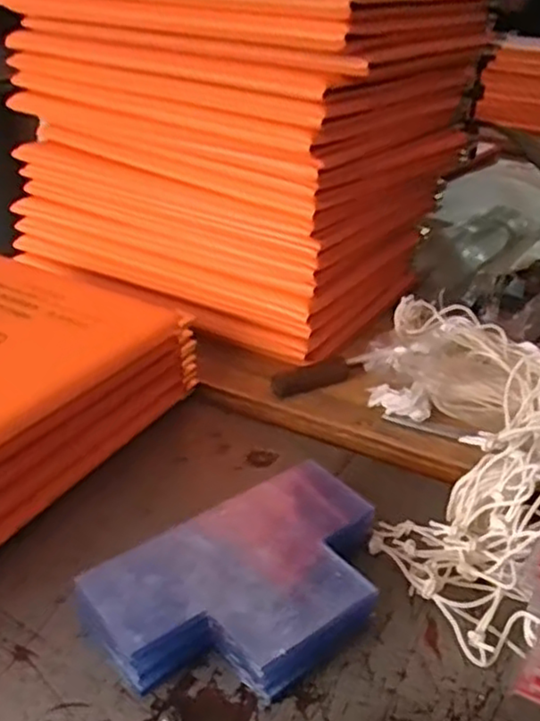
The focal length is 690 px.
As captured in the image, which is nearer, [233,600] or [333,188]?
[233,600]

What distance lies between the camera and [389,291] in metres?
0.702

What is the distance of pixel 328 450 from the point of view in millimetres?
522

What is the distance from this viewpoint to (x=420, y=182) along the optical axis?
2.129 ft

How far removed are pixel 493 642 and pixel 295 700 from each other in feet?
0.375

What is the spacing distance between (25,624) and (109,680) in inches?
2.47

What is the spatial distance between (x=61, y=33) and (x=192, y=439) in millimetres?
369

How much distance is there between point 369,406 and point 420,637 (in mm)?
211

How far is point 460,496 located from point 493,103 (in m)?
1.173

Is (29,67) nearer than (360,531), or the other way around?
(360,531)

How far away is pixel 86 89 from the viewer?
25.72 inches

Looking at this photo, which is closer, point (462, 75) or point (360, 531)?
point (360, 531)

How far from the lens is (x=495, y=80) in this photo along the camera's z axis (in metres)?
1.383

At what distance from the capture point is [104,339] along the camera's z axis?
1.814ft

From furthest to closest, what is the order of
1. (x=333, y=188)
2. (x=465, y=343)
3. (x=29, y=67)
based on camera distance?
(x=29, y=67)
(x=465, y=343)
(x=333, y=188)

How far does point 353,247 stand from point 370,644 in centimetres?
33.6

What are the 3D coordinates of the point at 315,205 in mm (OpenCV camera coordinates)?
(34, -113, 521)

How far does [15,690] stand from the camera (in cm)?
34.7

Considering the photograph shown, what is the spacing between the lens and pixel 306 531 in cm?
40.9

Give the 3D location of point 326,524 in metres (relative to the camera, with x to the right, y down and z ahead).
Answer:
(0.034, 0.100, 0.415)

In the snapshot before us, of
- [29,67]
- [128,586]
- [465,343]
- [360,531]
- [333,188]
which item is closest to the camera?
[128,586]

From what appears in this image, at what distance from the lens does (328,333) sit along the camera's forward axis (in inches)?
24.12

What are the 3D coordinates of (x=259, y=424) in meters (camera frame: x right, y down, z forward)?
(-0.008, 0.051, 0.540)
